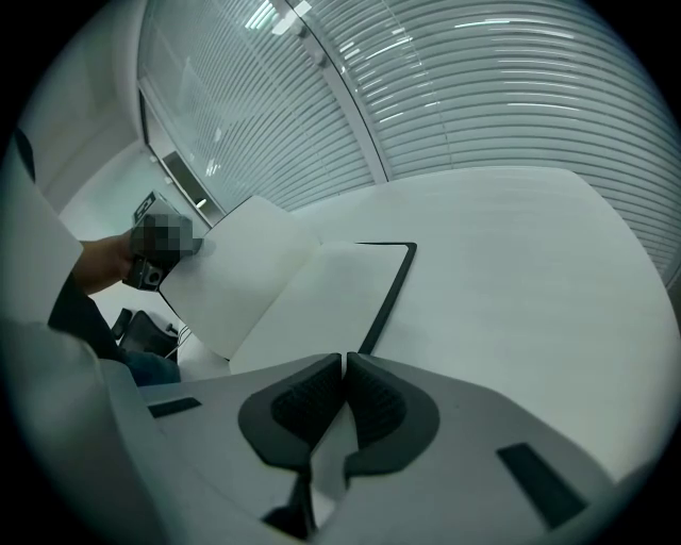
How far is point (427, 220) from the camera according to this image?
0.19 m

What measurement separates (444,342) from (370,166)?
1.338 feet

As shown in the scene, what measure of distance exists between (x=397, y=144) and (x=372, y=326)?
39.2 centimetres

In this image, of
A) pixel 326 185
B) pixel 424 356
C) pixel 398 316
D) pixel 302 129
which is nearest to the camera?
pixel 424 356

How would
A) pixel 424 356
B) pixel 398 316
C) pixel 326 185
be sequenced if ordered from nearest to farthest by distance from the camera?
pixel 424 356, pixel 398 316, pixel 326 185

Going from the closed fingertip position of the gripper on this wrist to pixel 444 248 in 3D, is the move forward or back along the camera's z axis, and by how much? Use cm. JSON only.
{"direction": "forward", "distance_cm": 4.0}

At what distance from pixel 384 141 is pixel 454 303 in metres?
0.39

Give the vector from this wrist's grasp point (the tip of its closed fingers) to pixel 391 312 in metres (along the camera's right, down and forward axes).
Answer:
(0.050, -0.018, 0.028)

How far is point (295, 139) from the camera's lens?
0.40m

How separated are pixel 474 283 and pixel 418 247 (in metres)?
0.07

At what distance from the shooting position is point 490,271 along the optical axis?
0.11 m

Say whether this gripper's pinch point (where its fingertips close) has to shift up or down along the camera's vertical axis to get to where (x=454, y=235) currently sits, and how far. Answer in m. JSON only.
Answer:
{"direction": "up", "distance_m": 0.092}

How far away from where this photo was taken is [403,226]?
20.2 centimetres

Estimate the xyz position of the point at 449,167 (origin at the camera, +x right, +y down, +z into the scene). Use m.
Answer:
(0.238, -0.230, 0.278)

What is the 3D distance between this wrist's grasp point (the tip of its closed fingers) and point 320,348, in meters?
0.05

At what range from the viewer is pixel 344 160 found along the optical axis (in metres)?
0.39

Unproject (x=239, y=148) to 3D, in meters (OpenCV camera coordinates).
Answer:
(-0.421, -0.511, 0.501)

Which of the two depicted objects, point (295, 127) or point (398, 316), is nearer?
point (398, 316)

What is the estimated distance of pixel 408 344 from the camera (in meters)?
0.11

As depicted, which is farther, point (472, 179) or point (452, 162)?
point (452, 162)

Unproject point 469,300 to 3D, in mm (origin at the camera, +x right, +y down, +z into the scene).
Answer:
(99, 22, 104)

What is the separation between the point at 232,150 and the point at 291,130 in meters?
0.37

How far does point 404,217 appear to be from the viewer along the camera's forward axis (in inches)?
8.41

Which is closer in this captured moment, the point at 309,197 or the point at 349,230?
the point at 349,230

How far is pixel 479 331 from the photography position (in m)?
0.09

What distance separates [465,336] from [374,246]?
146 mm

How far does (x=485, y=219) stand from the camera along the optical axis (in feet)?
0.46
